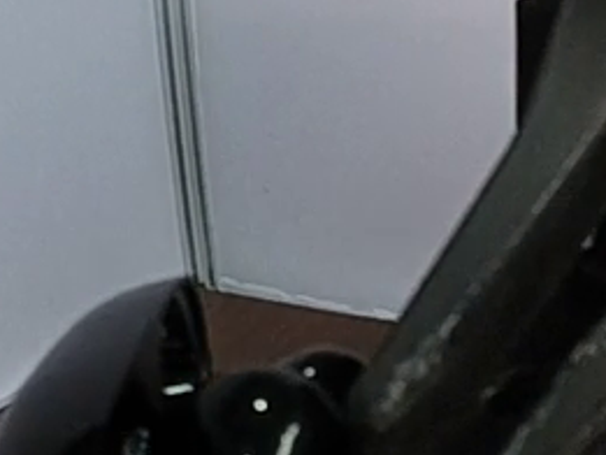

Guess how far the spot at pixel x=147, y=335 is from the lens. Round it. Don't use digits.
nine centimetres
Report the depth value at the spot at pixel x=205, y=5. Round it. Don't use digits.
eighty-nine centimetres
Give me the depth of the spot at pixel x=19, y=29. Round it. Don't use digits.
seventy-two centimetres
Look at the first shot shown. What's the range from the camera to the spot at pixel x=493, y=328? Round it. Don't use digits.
seven centimetres
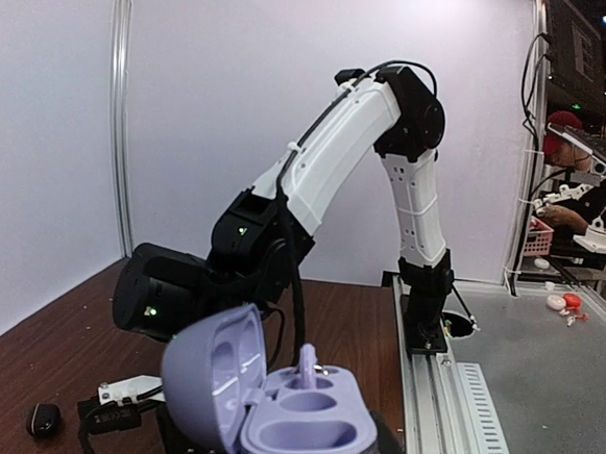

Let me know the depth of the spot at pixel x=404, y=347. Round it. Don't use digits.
fifty-four centimetres
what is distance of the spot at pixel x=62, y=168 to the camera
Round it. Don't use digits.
sixty-seven centimetres
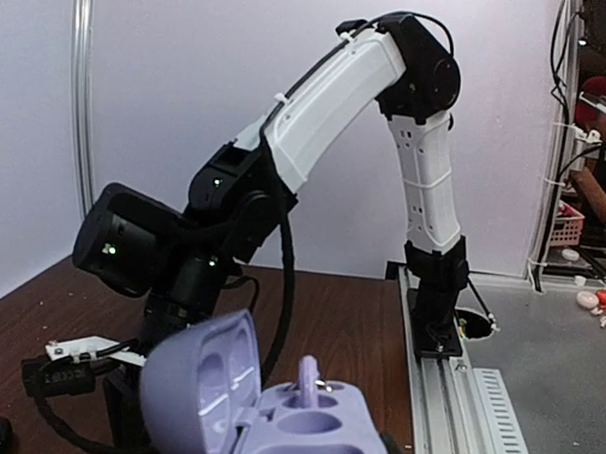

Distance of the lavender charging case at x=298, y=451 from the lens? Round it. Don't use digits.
six centimetres
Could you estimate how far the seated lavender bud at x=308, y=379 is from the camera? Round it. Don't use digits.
nine centimetres
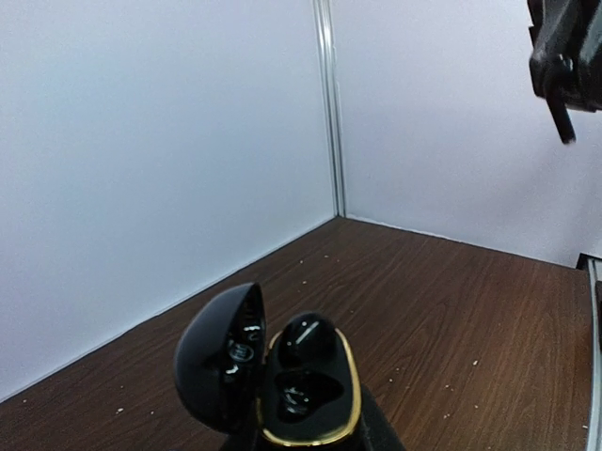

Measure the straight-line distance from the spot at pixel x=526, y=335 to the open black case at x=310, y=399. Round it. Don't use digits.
forty-nine centimetres
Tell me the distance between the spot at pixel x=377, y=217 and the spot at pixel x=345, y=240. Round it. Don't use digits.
eighteen centimetres
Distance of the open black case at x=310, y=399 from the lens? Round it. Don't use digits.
seven centimetres
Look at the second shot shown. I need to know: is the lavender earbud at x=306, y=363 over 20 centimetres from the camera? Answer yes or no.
no
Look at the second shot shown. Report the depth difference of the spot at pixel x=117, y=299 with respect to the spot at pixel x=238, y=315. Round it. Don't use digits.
eighteen centimetres
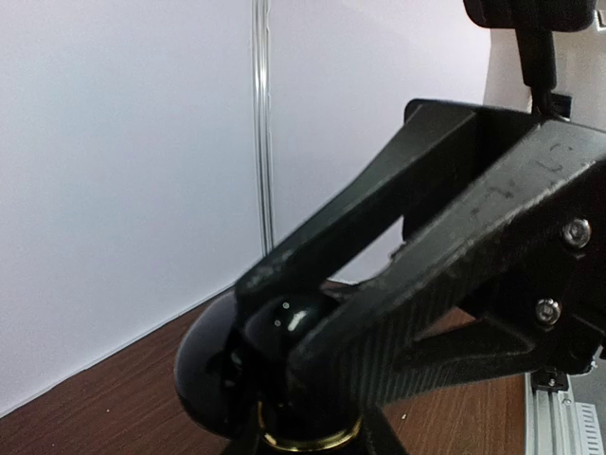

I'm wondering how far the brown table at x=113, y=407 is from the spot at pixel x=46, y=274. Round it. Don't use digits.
twenty-six centimetres
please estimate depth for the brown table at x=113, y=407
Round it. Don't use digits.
thirty-nine centimetres
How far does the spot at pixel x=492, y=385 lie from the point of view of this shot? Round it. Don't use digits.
forty-two centimetres
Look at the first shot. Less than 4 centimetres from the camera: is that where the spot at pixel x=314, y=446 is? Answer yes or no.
no
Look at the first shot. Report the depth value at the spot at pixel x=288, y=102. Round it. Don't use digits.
eighty-eight centimetres
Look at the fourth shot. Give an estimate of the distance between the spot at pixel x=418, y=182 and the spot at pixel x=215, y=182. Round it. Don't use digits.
fifty-one centimetres
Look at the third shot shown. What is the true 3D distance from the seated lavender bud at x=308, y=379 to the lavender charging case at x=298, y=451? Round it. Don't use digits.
three centimetres
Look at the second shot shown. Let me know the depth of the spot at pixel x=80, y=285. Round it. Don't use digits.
seventy-one centimetres
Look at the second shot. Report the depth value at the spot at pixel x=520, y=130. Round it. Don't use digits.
sixty-six centimetres
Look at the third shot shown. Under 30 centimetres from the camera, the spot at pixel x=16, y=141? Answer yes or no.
no
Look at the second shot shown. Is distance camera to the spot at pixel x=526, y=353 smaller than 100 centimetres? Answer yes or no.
yes
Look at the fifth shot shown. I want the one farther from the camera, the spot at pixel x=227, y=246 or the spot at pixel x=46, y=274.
the spot at pixel x=227, y=246
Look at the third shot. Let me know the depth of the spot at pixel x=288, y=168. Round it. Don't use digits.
thirty-three centimetres
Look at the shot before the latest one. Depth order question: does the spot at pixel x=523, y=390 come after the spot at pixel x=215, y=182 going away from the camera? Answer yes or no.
no
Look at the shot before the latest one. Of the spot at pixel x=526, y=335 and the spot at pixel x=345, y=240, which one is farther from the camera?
the spot at pixel x=345, y=240
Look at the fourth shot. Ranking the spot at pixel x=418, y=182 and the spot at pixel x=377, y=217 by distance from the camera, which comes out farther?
the spot at pixel x=377, y=217
